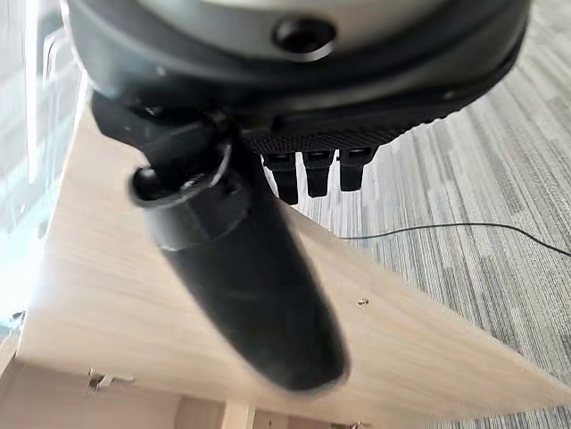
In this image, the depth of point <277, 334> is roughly 0.075 metres.
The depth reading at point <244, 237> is 0.063 metres.
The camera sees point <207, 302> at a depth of 0.070 metres.
